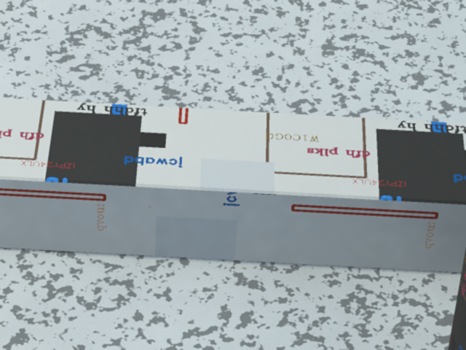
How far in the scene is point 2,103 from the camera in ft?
2.427

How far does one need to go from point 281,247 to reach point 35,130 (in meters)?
0.098

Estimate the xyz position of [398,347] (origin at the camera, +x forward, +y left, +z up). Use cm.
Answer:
(70.5, -5.8, -6.0)

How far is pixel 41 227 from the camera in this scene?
724 millimetres

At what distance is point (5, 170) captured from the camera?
0.712m

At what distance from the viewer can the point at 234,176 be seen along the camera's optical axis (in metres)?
0.716

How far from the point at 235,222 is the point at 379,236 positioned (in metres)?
0.052

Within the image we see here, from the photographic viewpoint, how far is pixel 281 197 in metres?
0.712

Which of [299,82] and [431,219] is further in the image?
[299,82]

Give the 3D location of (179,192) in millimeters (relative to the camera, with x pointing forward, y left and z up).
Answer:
(711, 19, -6)

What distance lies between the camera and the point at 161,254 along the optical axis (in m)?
0.731

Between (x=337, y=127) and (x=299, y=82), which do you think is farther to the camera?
(x=299, y=82)

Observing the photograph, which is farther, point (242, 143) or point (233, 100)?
point (233, 100)

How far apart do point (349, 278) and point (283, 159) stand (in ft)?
0.162

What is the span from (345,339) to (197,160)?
0.083 meters

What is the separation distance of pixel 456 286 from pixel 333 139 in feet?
0.227

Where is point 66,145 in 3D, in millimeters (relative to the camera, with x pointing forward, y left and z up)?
(724, 60, 11)

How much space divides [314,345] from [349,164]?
0.223 ft

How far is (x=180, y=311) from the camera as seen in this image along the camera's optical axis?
0.712 m

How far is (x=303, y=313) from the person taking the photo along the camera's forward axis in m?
0.715

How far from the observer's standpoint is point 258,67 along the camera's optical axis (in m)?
0.819
